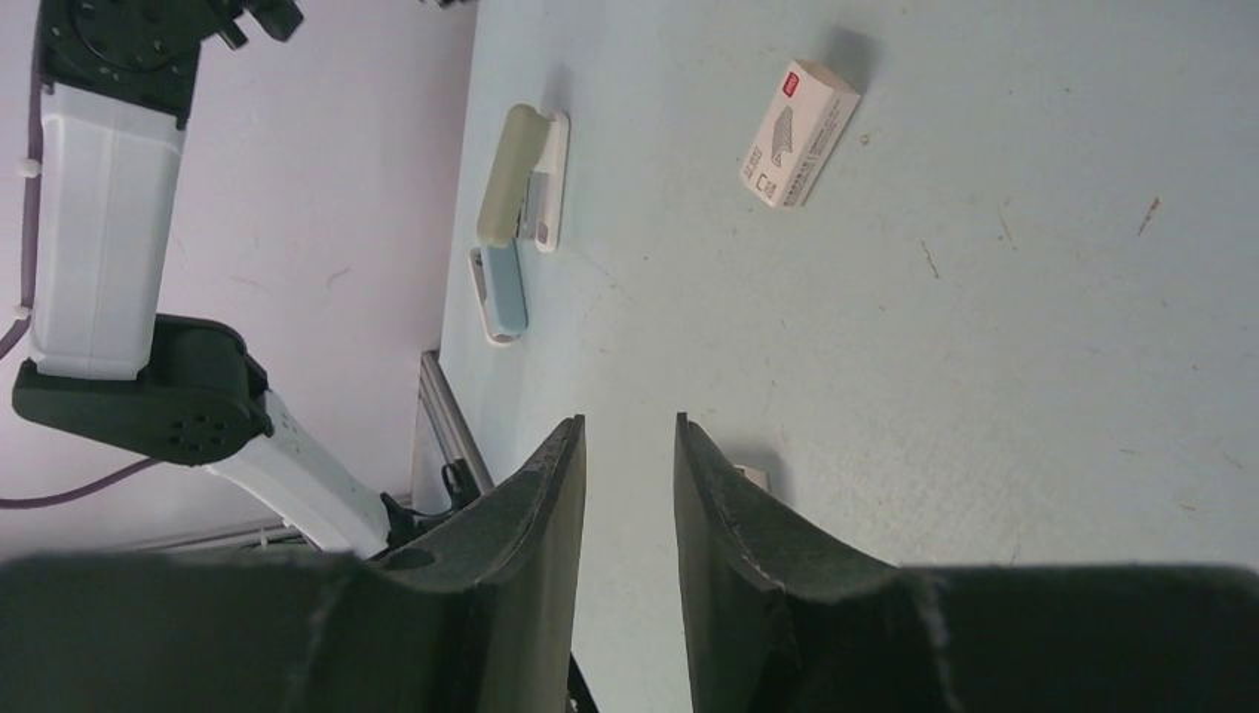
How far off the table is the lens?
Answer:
Roughly 8.5 inches.
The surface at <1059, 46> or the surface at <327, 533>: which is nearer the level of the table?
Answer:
The surface at <1059, 46>.
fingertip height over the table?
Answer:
Roughly 5.5 inches.
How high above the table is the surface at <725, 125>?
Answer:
Roughly 0.0 inches.
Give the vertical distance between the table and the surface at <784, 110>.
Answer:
Roughly 0.8 inches.
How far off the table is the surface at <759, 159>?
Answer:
Roughly 0.8 inches.
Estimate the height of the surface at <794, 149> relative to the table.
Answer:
Roughly 0.7 inches.
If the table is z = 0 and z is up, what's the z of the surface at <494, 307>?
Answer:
Roughly 1.1 inches.
